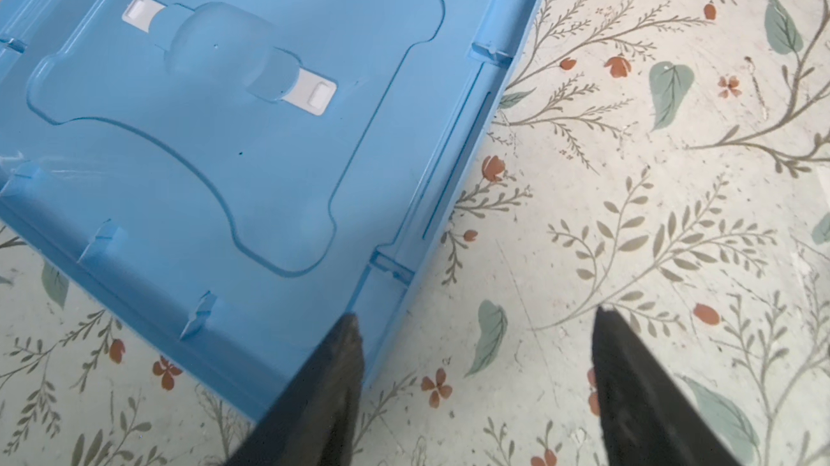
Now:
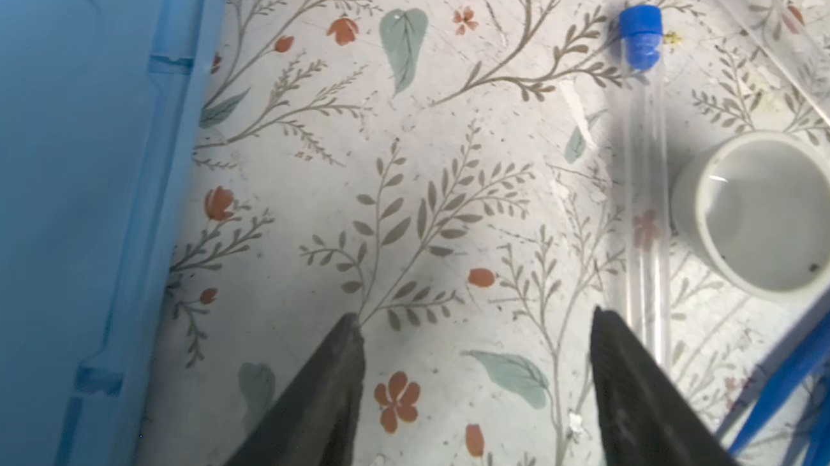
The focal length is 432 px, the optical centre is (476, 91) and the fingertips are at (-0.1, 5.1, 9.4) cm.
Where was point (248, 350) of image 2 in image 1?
[491, 291]
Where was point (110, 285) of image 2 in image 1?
[409, 200]
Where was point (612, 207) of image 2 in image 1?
out of view
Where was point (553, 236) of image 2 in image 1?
[786, 305]
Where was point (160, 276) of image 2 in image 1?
[449, 208]
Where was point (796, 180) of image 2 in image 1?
out of view
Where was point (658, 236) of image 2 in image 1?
out of view
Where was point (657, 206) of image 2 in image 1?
out of view
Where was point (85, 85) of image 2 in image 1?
[424, 53]
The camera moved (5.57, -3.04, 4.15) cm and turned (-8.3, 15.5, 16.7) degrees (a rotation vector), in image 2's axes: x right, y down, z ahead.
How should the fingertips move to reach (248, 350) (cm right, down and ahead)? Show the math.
Same point in image 1: (491, 291)
Lens distortion: small
Without the rotation = (491, 291) rotated by (8.3, -15.5, -16.7) degrees = (423, 226)
Shift in x = 423 - 248 = 175 px
Pixels from centre = 423 - 476 = -53 px
Depth = (focal length * move right - pixels from centre * move ahead) / shift = (432 * 5.57 - (-53) * 4.15) / 175 = (2406.24 - (-219.95)) / 175 = 2626.19 / 175 = 15.0 cm
Right of the camera ~ -7.9 cm
Down from the camera ~ 8.5 cm
From the fingertips = (right, down, depth) - fingertips = (-7.9, 8.5, 15.0) - (-0.1, 5.1, 9.4) = (-7.8, 3.4, 5.6) cm
Is that point where the fingertips would close? no
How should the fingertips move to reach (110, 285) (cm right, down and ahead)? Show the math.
Same point in image 1: (409, 200)
Lens distortion: small
Without the rotation = (409, 200) rotated by (8.3, -15.5, -16.7) degrees = (314, 174)
Shift in x = 314 - 110 = 204 px
Pixels from centre = 314 - 476 = -162 px
Depth = (focal length * move right - pixels from centre * move ahead) / shift = (432 * 5.57 - (-162) * 4.15) / 204 = (2406.24 - (-672.3)) / 204 = 3078.54 / 204 = 15.1 cm
Right of the camera ~ -12.9 cm
Down from the camera ~ 6.4 cm
From the fingertips = (right, down, depth) - fingertips = (-12.9, 6.4, 15.1) - (-0.1, 5.1, 9.4) = (-12.8, 1.3, 5.7) cm
Is that point where the fingertips would close? no
